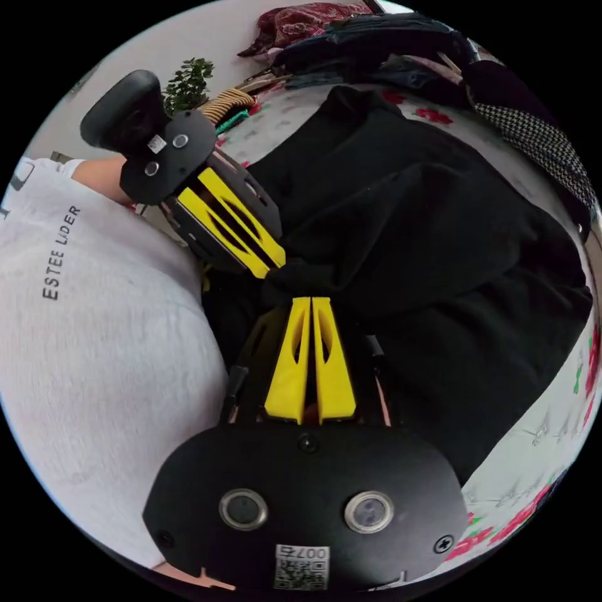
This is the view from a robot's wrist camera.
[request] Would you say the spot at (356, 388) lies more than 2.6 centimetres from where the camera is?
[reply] yes
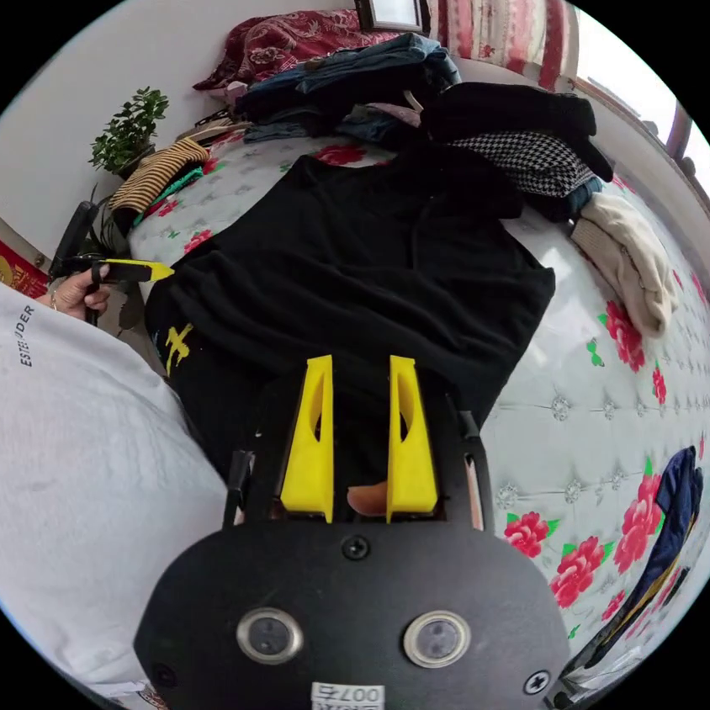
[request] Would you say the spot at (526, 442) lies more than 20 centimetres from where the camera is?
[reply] yes
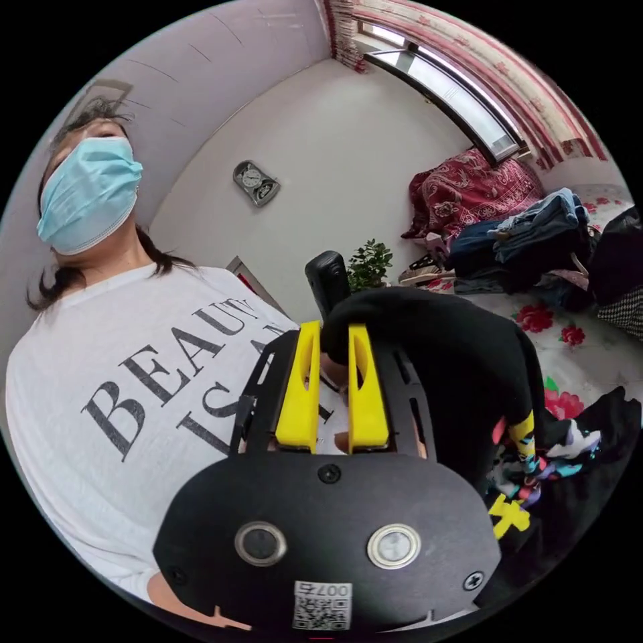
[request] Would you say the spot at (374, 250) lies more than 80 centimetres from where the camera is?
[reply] yes
